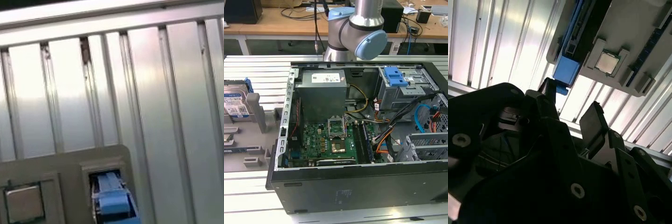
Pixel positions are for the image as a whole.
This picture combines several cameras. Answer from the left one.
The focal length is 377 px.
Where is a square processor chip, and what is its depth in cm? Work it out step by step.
Pixel: (24, 204)
Edges: (21, 187), (27, 222)
Apparent span = √((27 − 21)² + (222 − 187)²) = 36 px
Physical span ≈ 3.4 cm
Distance = focal length × physical span ÷ apparent span = 377 × 3.4 ÷ 36 = 35.6 cm
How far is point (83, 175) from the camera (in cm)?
32.9
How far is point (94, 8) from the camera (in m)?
0.377
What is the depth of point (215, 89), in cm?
38.1
